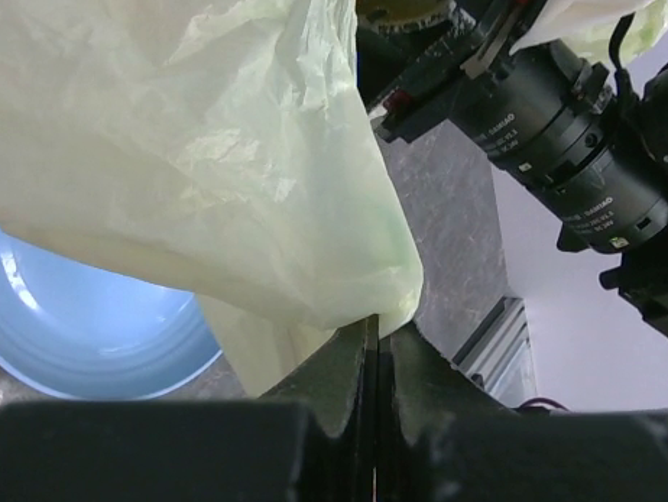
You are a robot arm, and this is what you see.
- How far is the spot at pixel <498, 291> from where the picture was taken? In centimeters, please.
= 84.7
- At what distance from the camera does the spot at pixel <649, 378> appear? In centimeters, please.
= 82.7
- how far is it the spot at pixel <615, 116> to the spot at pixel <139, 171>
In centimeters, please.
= 18.9
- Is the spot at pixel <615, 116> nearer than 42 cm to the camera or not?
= Yep
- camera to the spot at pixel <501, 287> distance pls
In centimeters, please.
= 85.2
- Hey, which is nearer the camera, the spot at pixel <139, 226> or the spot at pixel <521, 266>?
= spot at pixel <139, 226>
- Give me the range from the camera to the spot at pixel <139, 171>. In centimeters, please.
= 12.7
